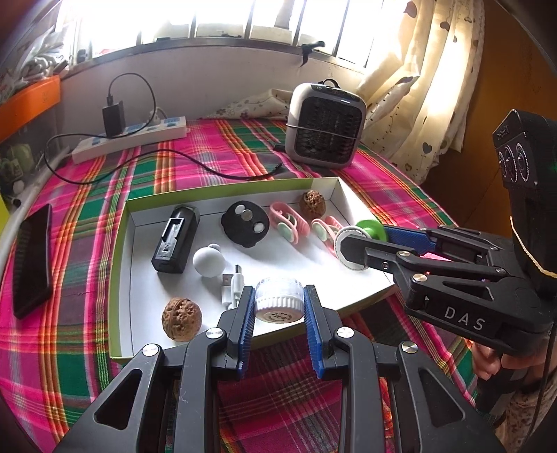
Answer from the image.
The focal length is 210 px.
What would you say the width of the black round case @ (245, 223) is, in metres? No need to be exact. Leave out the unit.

0.04

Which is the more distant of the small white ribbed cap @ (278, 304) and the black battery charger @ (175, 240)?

black battery charger

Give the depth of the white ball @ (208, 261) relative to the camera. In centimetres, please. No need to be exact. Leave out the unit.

16

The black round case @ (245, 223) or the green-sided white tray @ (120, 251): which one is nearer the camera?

green-sided white tray

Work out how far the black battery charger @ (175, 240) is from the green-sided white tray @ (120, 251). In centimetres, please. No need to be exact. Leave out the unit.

5

